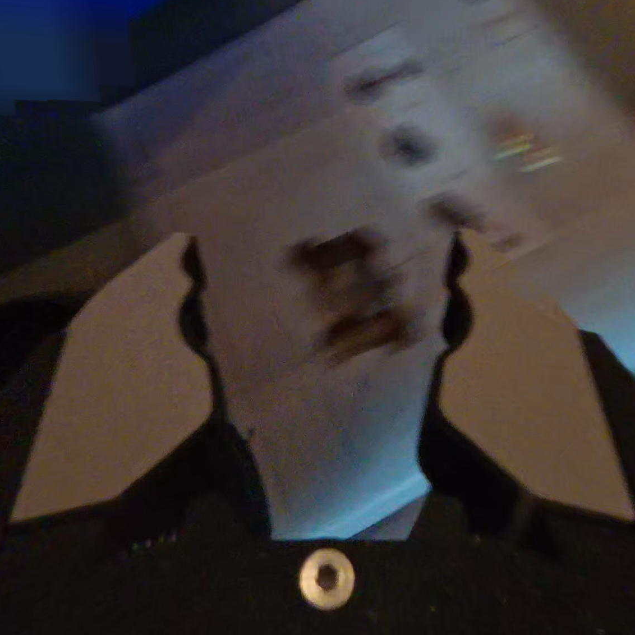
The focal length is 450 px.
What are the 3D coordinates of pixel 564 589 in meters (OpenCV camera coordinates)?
(0.027, 0.028, 0.052)

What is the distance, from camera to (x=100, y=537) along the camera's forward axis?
6.1 cm

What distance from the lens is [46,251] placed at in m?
0.190

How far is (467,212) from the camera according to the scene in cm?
16.1

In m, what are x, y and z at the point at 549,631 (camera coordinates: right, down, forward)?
(0.024, 0.031, 0.049)

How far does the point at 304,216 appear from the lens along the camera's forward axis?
173 millimetres

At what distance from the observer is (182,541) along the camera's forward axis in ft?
0.197

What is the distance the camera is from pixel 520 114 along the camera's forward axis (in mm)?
162

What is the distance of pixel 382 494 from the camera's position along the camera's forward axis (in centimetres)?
15.5

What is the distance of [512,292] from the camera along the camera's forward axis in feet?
0.318

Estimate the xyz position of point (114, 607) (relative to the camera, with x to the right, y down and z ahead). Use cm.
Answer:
(-2.1, 2.9, 5.2)

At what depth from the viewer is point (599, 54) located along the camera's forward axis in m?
0.159
